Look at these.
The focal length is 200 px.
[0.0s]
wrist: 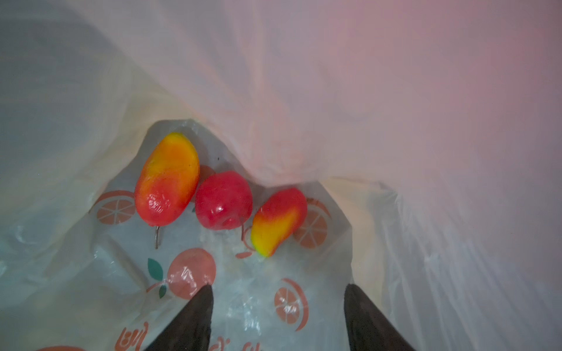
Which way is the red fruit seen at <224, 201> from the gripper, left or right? left
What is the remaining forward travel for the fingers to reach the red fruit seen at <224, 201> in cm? 10.7
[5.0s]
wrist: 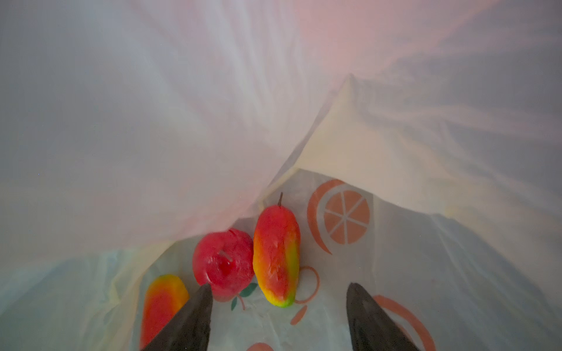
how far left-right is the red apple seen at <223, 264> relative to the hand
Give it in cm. left 5.5
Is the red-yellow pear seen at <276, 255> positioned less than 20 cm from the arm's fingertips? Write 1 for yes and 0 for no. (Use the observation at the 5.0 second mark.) 1
